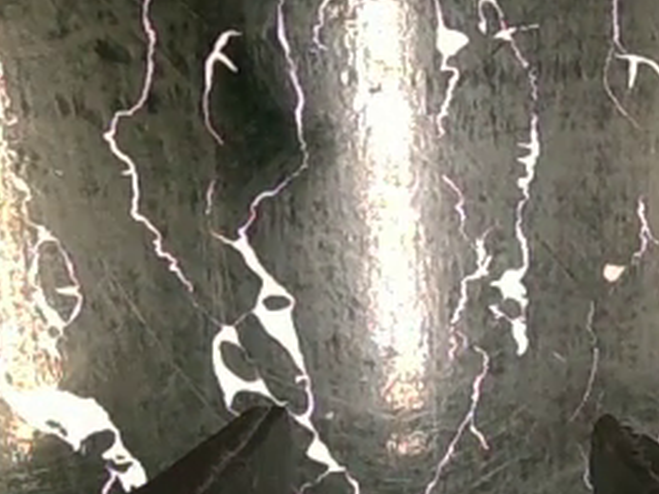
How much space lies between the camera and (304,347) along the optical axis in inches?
10.69

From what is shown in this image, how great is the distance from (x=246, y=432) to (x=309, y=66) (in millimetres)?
135

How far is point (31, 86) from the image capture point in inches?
9.55

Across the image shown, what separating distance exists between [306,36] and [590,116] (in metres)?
0.079

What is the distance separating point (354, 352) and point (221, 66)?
8.5 centimetres

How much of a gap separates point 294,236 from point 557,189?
74 mm

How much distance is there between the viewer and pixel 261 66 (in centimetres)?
24.8

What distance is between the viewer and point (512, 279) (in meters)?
0.274

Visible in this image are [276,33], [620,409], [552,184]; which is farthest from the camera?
[620,409]

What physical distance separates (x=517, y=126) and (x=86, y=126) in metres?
0.110

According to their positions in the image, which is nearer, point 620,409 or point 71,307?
point 71,307

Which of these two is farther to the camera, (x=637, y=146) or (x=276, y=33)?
(x=637, y=146)

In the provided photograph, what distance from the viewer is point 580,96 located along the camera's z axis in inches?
10.27

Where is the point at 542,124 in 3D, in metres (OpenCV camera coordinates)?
(0.058, -0.033, 0.262)

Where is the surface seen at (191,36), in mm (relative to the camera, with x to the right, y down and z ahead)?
(-32, -50, 244)

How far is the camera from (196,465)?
0.386 feet

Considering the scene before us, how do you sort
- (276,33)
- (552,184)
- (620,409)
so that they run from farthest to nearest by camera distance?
(620,409) → (552,184) → (276,33)

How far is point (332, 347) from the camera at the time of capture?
273 mm

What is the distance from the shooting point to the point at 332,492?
0.286 metres

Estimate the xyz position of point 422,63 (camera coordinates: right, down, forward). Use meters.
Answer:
(0.024, -0.047, 0.253)

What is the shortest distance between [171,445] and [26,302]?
5.5 cm

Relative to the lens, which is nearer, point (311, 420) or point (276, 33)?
point (276, 33)

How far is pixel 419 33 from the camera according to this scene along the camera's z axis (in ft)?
0.822
